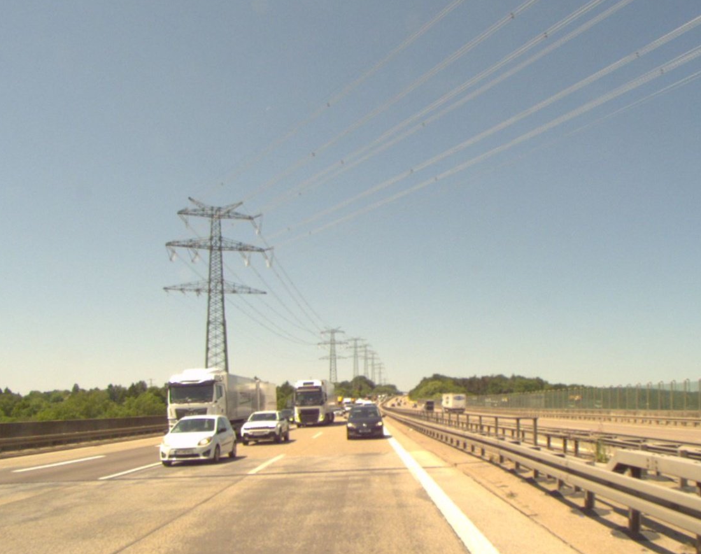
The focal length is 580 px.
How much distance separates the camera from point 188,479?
1343 cm

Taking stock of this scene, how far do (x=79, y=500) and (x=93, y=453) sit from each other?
15.7 m

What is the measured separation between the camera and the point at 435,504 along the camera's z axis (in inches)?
350

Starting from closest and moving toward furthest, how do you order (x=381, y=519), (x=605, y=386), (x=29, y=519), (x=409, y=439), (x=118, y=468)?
(x=381, y=519) < (x=29, y=519) < (x=118, y=468) < (x=409, y=439) < (x=605, y=386)

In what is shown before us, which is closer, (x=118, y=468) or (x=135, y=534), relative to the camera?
(x=135, y=534)

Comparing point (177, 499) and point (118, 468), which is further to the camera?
point (118, 468)

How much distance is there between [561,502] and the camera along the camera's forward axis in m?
8.21

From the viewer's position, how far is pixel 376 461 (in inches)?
626

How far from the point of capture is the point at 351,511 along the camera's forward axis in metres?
8.49

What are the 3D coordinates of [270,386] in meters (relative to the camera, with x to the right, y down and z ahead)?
(-5.93, 7.96, 42.18)

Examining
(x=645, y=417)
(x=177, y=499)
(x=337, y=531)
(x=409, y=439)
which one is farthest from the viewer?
(x=645, y=417)

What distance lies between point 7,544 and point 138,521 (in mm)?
1764

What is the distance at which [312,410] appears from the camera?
1822 inches

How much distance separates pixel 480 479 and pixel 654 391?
44.6 m

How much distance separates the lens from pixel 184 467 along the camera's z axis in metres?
16.9

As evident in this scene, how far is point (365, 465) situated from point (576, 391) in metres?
58.5

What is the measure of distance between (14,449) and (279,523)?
23518mm

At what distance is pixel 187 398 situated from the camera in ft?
95.9

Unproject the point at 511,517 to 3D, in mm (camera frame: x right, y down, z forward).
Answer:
(2327, 3384, 7761)

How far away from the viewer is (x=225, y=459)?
62.9ft

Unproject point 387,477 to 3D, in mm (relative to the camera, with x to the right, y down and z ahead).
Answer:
(836, 4432, 12441)

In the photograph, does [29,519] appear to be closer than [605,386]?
Yes

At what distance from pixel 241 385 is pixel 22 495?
21.1 metres
